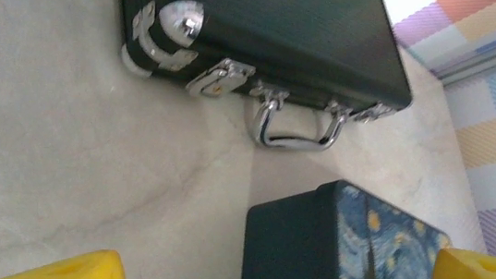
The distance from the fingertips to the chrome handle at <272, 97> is 7 inches.
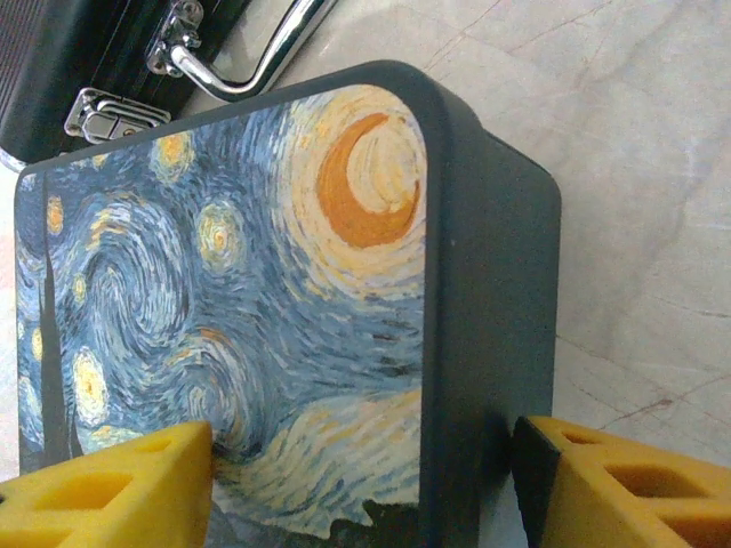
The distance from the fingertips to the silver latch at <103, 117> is 7 inches.
